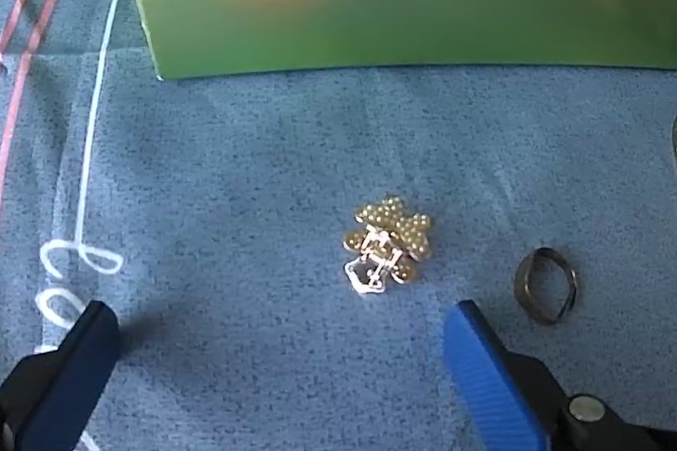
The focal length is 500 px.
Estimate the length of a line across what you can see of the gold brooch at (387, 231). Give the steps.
Actual size ≈ 2.1 cm
Opposite edges: (386, 197), (389, 276)
Size in pixels = √((389 - 386)² + (276 - 197)²) = 79 px
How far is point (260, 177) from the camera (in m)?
0.14
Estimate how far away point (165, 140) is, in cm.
15.2
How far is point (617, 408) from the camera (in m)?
0.10
